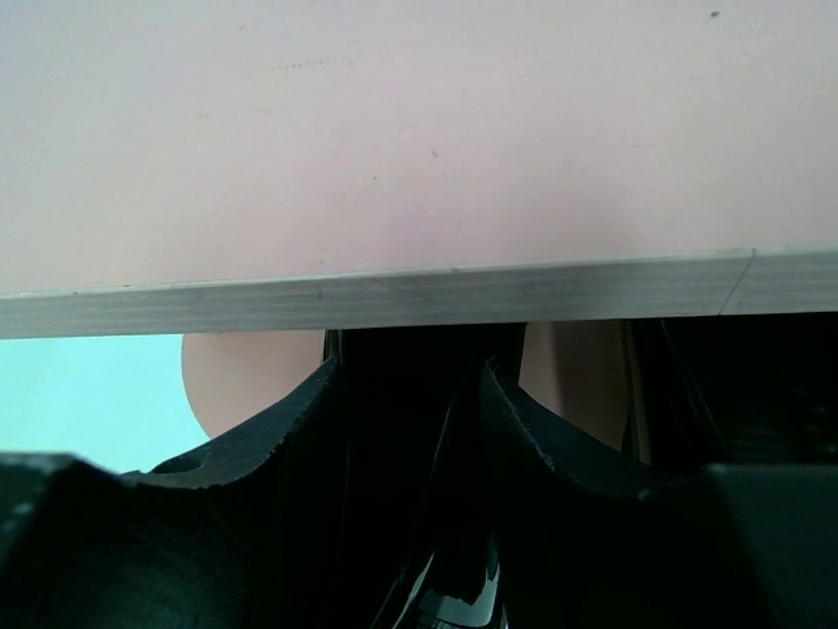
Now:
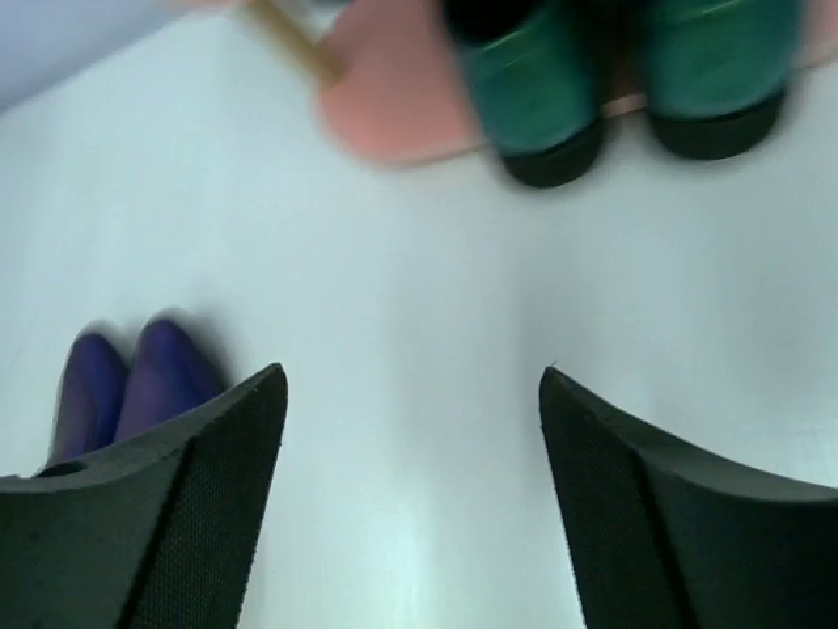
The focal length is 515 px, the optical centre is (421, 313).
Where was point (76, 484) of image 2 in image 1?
on the gripper
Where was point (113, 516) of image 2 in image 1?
on the gripper
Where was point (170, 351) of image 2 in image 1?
out of view
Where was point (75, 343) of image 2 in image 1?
out of view
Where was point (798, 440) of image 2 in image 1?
out of view
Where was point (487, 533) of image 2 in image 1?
out of view
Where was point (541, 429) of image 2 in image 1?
on the gripper
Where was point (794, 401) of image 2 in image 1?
out of view
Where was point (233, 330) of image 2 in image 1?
out of view
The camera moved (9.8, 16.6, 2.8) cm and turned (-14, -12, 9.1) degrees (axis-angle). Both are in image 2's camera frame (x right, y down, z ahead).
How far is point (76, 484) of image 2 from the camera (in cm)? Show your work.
Match in image 1: it moves with the camera, so can't triangulate
Estimated depth ≈ 6.1 cm
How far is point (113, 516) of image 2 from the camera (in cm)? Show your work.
Match in image 1: it moves with the camera, so can't triangulate
Estimated depth ≈ 6.1 cm
